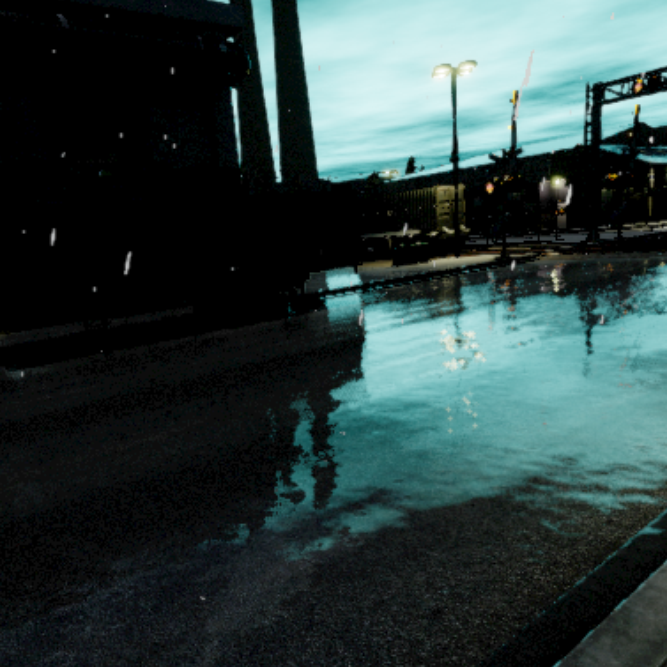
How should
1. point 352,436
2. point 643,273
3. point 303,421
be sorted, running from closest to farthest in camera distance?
point 352,436, point 303,421, point 643,273

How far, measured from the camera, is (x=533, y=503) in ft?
15.8

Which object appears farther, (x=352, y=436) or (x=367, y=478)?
(x=352, y=436)

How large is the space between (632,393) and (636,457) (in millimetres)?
2198

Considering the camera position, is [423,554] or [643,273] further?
[643,273]

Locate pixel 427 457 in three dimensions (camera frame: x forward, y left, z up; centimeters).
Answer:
(595, -98, -133)

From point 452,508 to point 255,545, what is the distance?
1.71m

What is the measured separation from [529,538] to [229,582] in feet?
7.50

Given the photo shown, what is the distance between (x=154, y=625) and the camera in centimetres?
349

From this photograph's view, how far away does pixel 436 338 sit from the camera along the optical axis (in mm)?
12160

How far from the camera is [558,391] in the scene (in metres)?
7.87

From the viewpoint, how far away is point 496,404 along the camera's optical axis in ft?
24.7

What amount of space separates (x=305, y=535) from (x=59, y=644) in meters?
1.95

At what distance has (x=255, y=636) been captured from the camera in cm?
334

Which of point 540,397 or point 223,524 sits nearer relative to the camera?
point 223,524

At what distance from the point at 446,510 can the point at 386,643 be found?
5.62ft

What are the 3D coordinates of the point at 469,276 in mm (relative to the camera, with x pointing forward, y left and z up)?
(24635, -5666, 2240)

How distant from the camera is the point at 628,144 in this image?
215 feet

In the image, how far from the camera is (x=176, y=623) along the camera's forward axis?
3.50m

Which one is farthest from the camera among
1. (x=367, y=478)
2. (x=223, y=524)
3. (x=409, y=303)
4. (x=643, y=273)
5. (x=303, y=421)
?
(x=643, y=273)

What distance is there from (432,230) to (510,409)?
29425 mm

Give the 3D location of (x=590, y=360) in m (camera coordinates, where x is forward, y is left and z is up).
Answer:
(9.42, -4.11, -0.48)

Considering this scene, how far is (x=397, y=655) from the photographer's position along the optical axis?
10.3 ft
